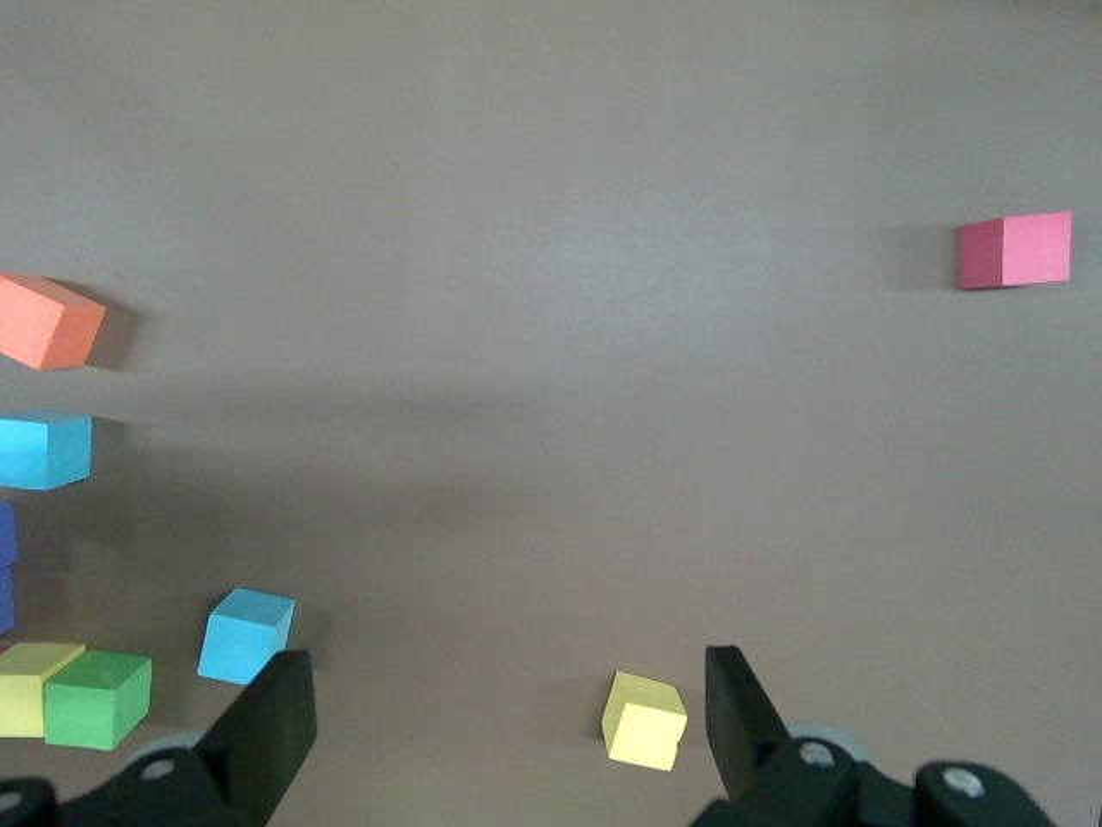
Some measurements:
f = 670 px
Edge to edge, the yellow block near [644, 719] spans 7.6 centimetres.
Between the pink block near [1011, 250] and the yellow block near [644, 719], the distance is 53.5 centimetres.
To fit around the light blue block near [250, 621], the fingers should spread 6.9 centimetres.
